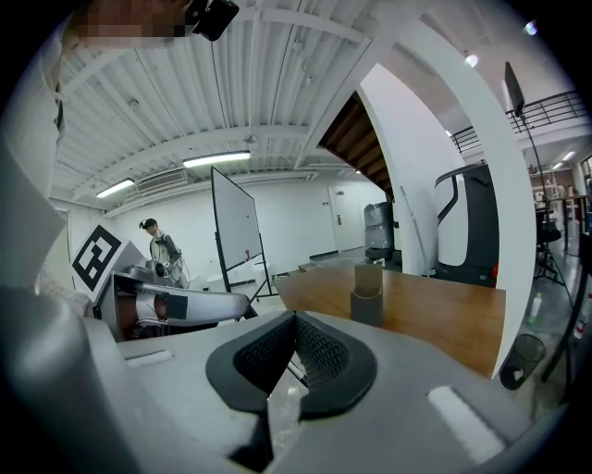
The surface at (408, 154) appears at a camera distance of 109.8 cm.
The distance from the camera to the surface at (414, 213) is 105.6 cm.
The surface at (379, 168) appears at a camera distance of 229.0 cm.
The camera's distance to the surface at (200, 286) is greater than its distance to the surface at (410, 202) by 176.6 cm.
Measured from the camera, the closer of the surface at (242, 121) and the surface at (322, 293) is the surface at (322, 293).
The Euclidean distance from the surface at (200, 286) to the surface at (414, 213) measures 402.6 cm.
